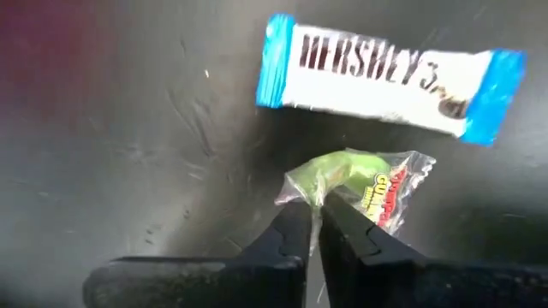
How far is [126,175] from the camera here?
122 mm

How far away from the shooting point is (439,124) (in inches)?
4.15

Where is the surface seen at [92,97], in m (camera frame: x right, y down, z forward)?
(-0.076, -0.024, 0.114)

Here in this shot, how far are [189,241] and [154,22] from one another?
3.76 inches

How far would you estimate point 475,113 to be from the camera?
10.4 cm

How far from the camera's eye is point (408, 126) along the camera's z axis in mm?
117

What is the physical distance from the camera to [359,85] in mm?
103

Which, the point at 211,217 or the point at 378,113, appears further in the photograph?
the point at 211,217

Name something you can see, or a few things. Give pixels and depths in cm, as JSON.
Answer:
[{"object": "blue-and-white bar candy", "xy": [390, 77], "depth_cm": 10.2}, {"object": "green gummy candy", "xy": [342, 174], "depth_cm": 11.2}]

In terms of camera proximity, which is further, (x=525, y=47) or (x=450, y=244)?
(x=450, y=244)

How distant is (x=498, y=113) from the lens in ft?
0.34

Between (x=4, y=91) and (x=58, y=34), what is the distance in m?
0.03

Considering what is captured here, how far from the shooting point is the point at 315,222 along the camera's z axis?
0.284 feet

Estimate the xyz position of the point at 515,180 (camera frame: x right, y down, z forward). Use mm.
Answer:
(107, 11, 123)

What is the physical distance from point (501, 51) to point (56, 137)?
0.18 m

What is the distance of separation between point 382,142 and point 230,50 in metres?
0.07

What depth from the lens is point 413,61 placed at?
101 millimetres

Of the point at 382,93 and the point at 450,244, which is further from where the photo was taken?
the point at 450,244
